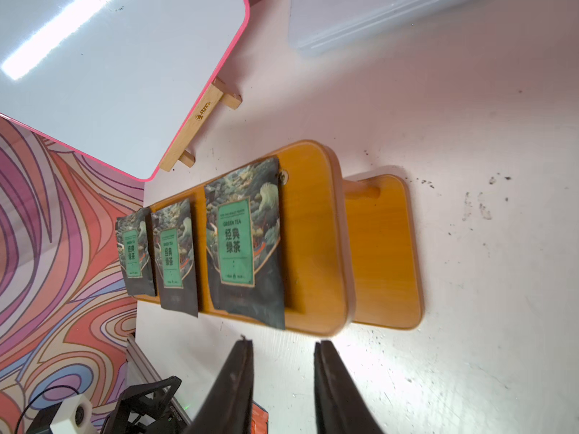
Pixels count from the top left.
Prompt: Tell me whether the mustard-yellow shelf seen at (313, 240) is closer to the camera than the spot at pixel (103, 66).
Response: Yes

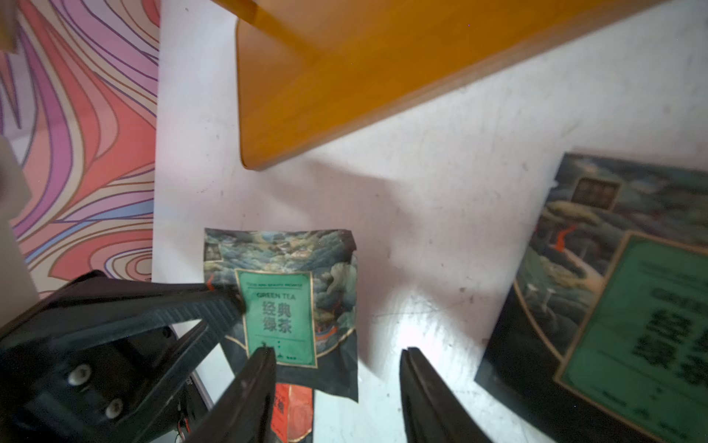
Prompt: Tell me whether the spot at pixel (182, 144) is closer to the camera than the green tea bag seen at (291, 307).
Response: No

